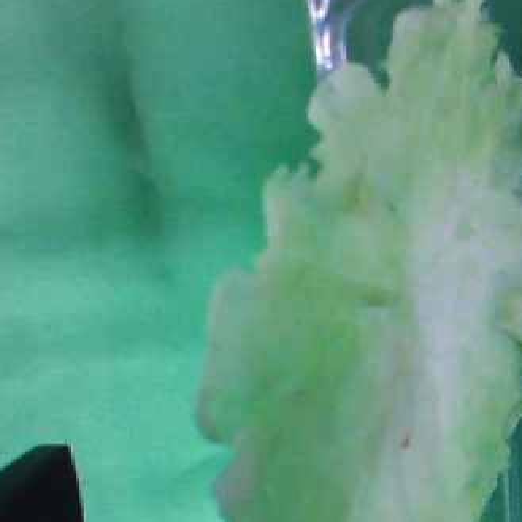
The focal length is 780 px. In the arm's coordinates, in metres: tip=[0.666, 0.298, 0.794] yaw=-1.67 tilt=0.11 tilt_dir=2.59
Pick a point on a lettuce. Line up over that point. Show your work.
Lettuce: at (498, 218)
Going straight down, the gripper lands at: (339, 496)
Error right in the image: about 0.031 m
Error up in the image: about 0.025 m
Image right, in the arm's axes = (cos(yaw), sin(yaw)) = (cos(-1.67), sin(-1.67)) = (-0.099, -0.995)
Image up, in the arm's axes = (-sin(yaw), cos(yaw)) = (0.995, -0.099)
Move = error right * image right + error up * image up = 0.031 * (-0.099, -0.995) + 0.025 * (0.995, -0.099) = (0.022, -0.033) m
New position = tip + move = (0.666, 0.298) + (0.022, -0.033) = (0.688, 0.265) m
Distance to move = sqrt(0.022^2 + (-0.033)^2) = 0.040 m
Already lined up (within 0.02 m)? 0.040 >= 0.02, so no
